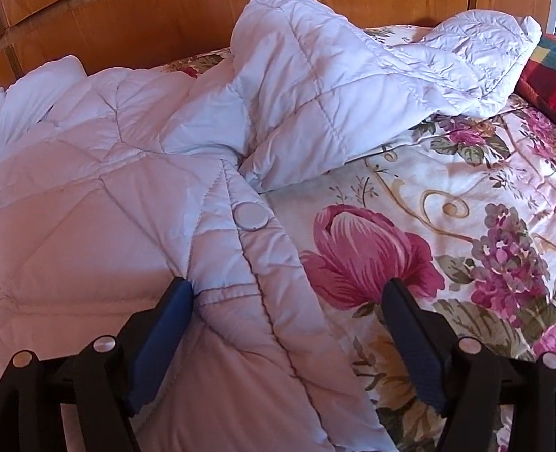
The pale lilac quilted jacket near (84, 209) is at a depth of 14.3 cm.
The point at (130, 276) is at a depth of 11.6 cm.
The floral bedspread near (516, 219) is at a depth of 15.2 cm.
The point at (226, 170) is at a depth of 15.3 cm.
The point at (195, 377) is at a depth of 9.3 cm.
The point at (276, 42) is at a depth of 15.0 cm.
